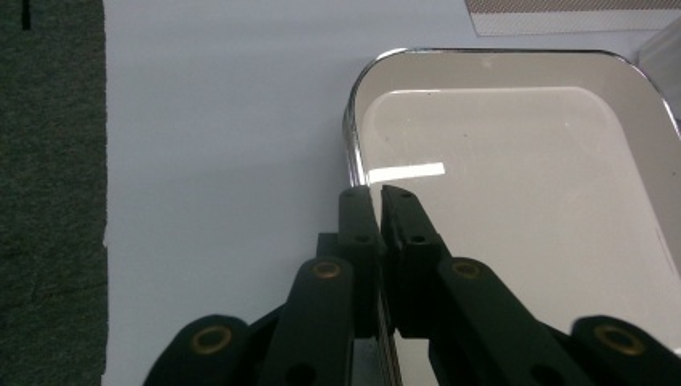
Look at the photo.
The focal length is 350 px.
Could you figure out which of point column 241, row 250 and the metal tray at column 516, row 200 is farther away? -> The metal tray at column 516, row 200
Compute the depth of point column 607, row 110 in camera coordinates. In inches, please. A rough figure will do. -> Approx. 7 in
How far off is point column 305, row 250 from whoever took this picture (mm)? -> Approx. 141 mm
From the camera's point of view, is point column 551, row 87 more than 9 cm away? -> Yes
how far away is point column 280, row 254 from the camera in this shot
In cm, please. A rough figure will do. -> Approx. 14 cm
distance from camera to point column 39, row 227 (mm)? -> Approx. 705 mm
